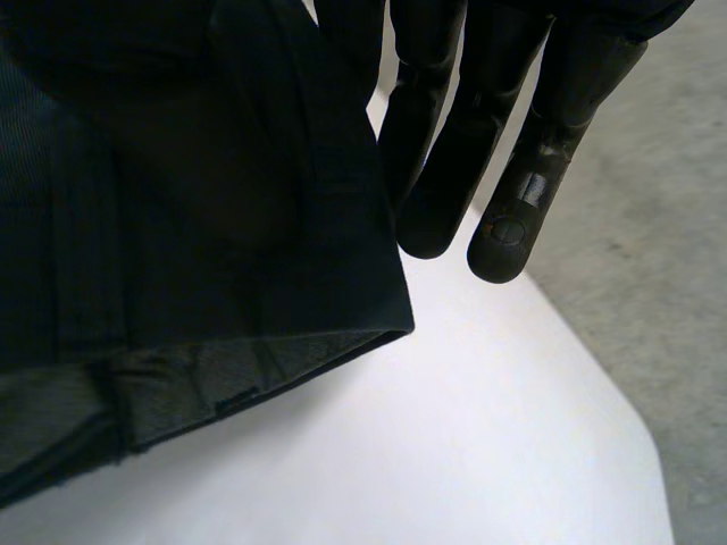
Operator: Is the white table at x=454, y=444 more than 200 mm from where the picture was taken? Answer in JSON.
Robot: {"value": true}
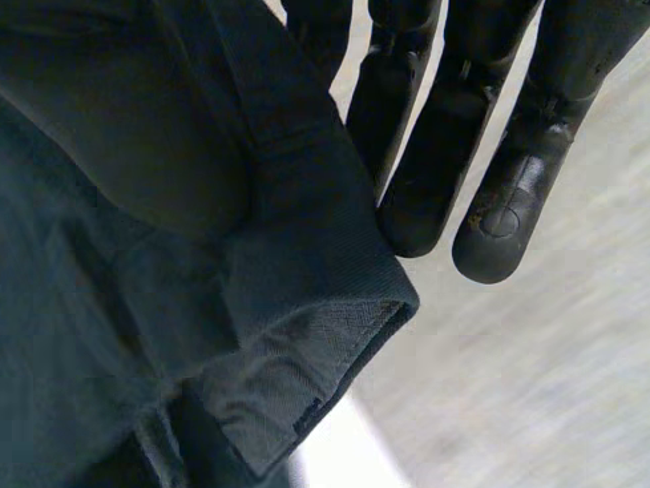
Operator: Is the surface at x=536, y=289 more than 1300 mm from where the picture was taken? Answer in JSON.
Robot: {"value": false}
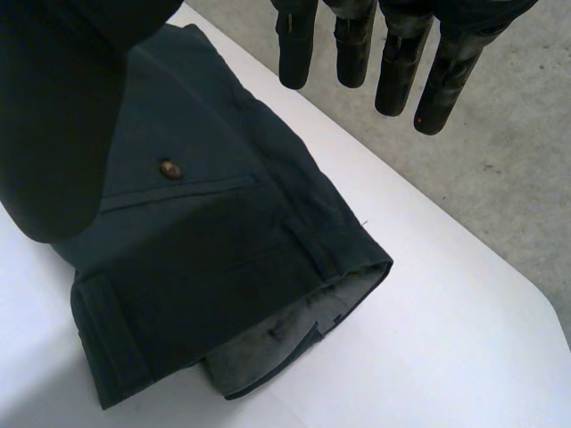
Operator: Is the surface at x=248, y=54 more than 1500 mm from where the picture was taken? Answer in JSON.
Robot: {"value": false}
